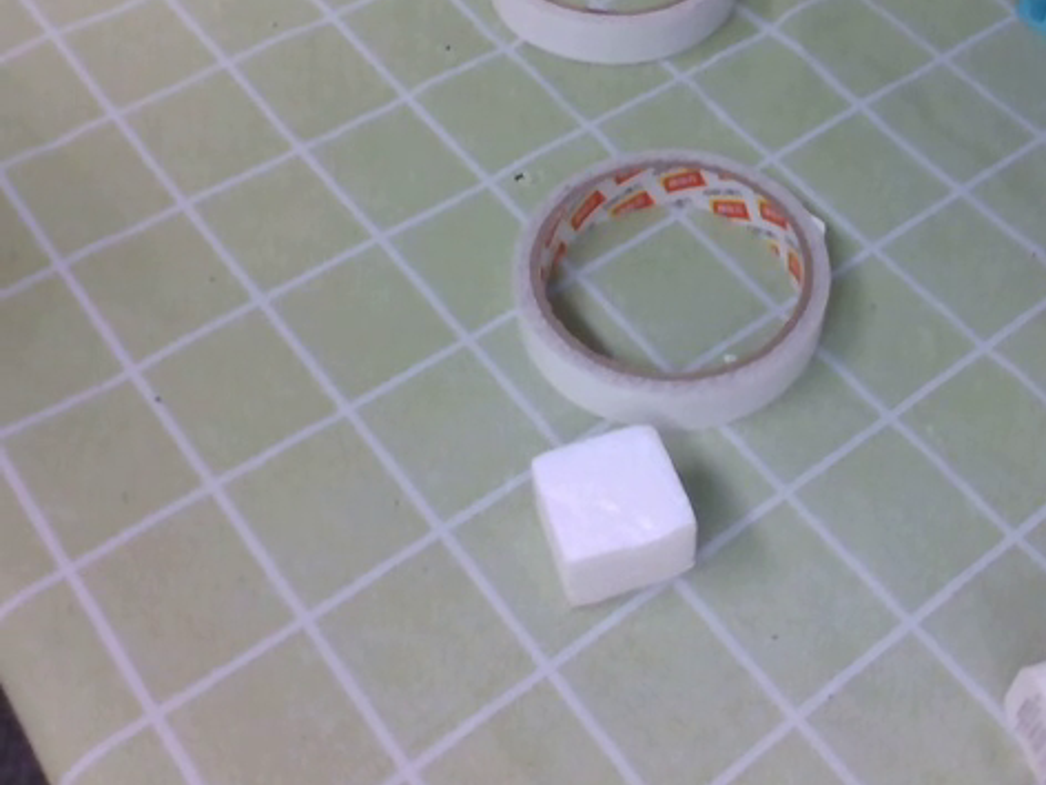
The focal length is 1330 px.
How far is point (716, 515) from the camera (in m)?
0.378
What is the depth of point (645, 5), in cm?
52.2
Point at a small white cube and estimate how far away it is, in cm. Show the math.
Location: (612, 506)
Edges: (591, 440), (640, 587)
Apparent span = sqrt((640 - 591)^2 + (587 - 440)^2) = 155 px
Actual span ≈ 4.2 cm
Depth = focal length * actual span / apparent span = 1330 * 4.2 / 155 = 36.0 cm
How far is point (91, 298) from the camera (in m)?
0.422
